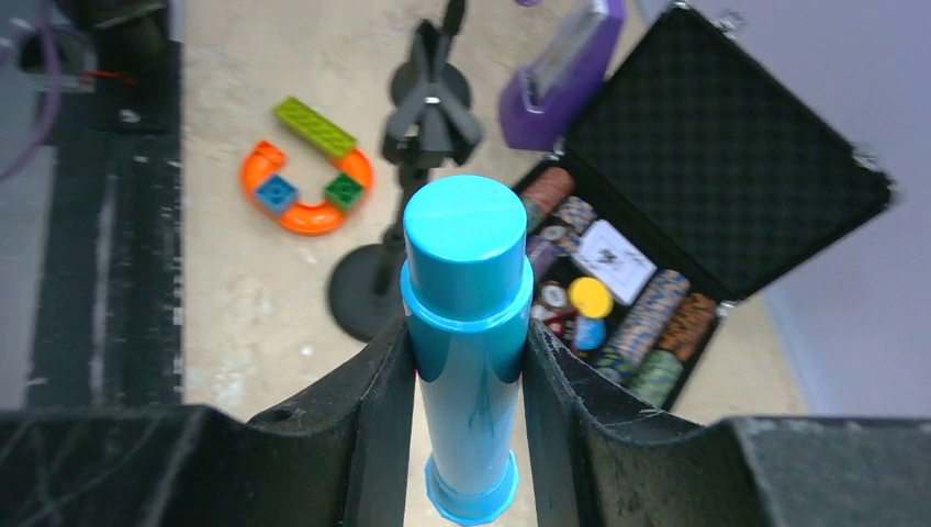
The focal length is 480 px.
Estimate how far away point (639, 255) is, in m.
0.588
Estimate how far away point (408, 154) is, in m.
0.246
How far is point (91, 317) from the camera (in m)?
0.420
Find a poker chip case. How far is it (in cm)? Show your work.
Location: (703, 159)
Edge pixels: (595, 97), (767, 283)
Span in the image = √((767 - 595)² + (283 - 97)²) = 253 px
True span ≈ 29.8 cm
Distance = focal length × true span / span in the image = 480 × 29.8 / 253 = 56.5 cm
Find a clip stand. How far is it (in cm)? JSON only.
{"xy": [432, 126], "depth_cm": 23.7}
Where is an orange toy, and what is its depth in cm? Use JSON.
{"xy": [312, 220], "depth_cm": 50.6}
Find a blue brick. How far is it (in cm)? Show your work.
Location: (276, 192)
Edge pixels: (264, 208), (289, 182)
Span in the image = √((289 - 264)² + (208 - 182)²) = 36 px
True span ≈ 3.8 cm
Distance = focal length × true span / span in the image = 480 × 3.8 / 36 = 50.7 cm
